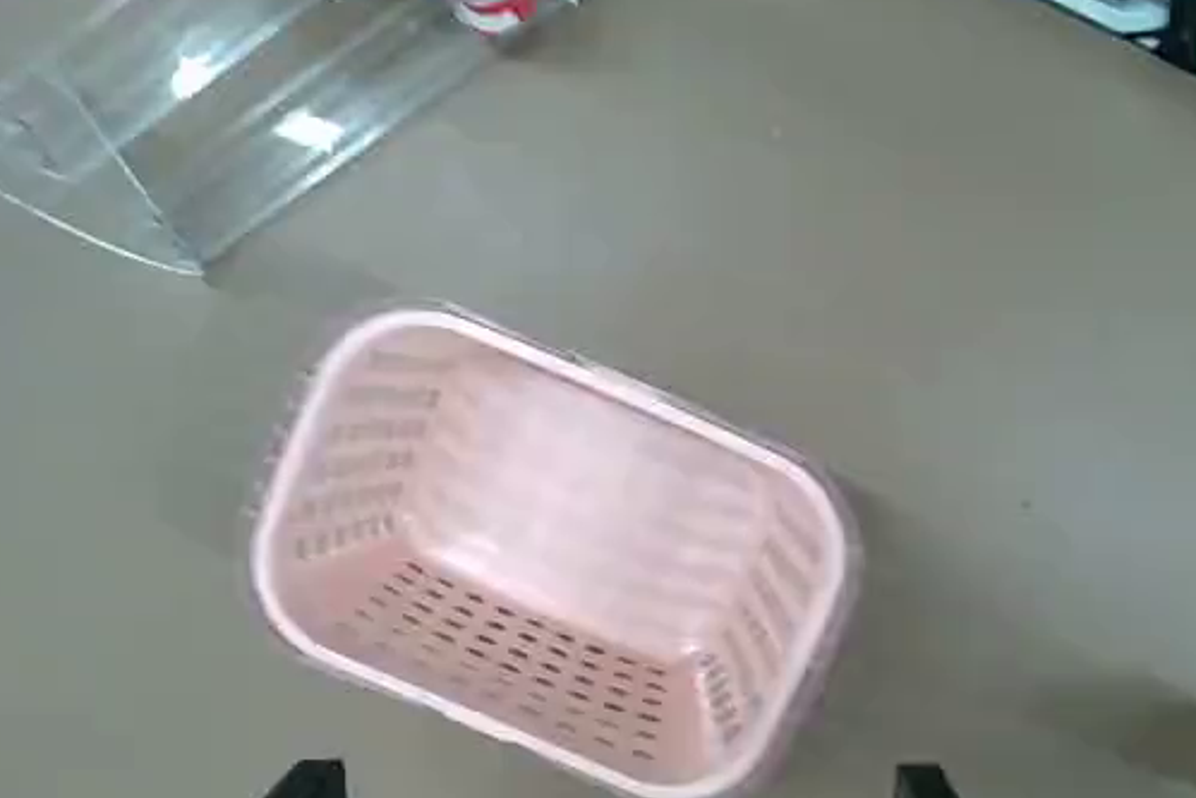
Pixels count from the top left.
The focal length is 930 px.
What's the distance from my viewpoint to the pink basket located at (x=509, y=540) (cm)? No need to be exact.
~64 cm.
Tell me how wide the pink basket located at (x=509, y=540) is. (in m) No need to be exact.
~0.20 m.
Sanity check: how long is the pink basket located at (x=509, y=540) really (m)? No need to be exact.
~0.29 m.
